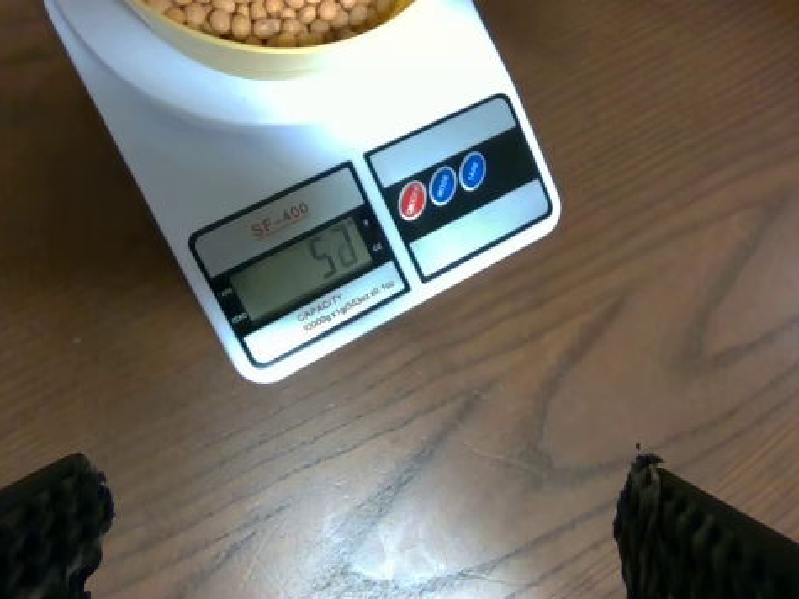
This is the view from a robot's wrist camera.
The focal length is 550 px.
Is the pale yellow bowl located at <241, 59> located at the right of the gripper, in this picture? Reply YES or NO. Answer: NO
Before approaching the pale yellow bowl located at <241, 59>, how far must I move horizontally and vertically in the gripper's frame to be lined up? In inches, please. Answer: 1.4 in left, 2.6 in up
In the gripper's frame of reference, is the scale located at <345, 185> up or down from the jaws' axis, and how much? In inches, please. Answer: 0.8 in up
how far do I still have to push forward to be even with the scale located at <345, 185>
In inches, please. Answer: 5.3 in
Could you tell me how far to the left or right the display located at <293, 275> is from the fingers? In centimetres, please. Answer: 2.8 cm left
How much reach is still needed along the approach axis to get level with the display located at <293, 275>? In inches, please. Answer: 4.6 in
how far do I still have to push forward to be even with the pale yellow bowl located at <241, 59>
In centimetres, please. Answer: 10.0 cm
